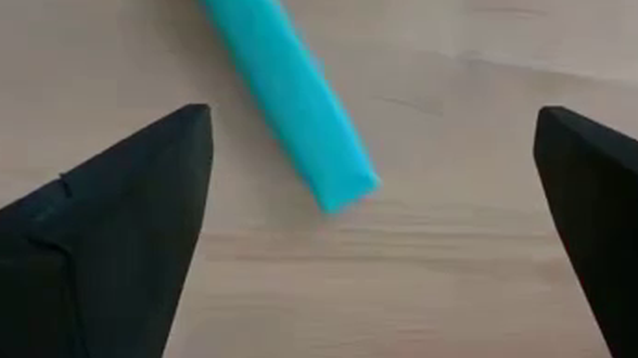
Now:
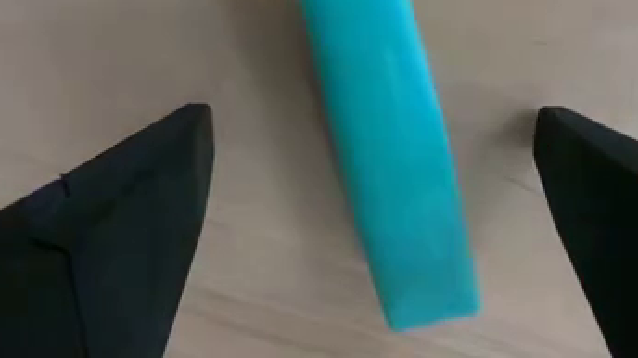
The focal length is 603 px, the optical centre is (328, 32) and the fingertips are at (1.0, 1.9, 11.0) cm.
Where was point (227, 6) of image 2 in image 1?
[154, 31]
